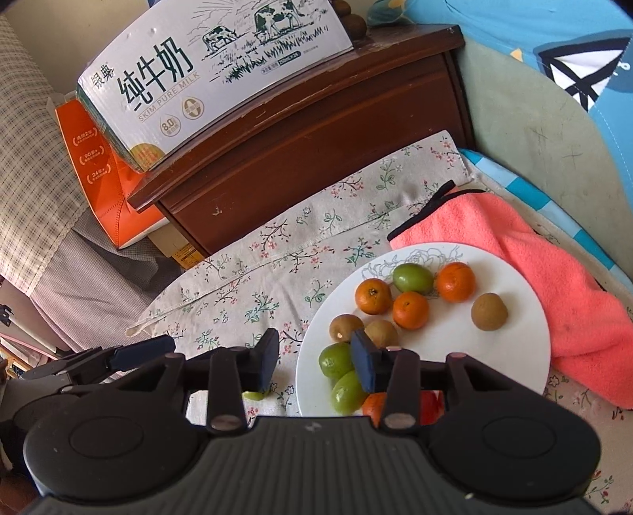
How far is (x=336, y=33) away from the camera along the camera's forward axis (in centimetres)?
29.1

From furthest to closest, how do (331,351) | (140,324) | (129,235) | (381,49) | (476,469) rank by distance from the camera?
(129,235)
(140,324)
(381,49)
(331,351)
(476,469)

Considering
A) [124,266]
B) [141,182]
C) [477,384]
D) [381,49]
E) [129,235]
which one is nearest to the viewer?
[477,384]

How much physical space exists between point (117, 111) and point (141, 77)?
0.200 feet

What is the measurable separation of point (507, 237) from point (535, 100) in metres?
0.15

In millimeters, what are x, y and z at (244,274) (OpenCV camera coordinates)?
(-93, 11, 401)

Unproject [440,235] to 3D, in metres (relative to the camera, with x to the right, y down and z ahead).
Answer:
(0.119, -0.029, 0.254)

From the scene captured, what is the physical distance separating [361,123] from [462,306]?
248 millimetres

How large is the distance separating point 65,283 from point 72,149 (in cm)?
27.1

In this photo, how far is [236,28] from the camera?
270mm

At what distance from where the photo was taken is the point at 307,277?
33.5 cm

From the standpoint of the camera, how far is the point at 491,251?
0.702 feet

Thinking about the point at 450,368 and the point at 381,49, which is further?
the point at 381,49

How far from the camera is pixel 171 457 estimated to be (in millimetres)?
42

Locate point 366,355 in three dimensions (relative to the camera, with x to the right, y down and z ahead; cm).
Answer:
(2.0, 3.3, 10.3)

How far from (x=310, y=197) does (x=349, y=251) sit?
91 mm

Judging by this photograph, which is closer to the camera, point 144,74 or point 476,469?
point 476,469

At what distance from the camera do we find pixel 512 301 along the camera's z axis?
18.3cm

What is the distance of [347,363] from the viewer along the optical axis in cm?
21.3

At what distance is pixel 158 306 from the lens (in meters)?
0.43

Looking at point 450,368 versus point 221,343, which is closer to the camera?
point 450,368

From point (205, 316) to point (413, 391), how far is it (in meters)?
0.36

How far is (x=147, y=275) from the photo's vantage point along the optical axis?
0.57 meters
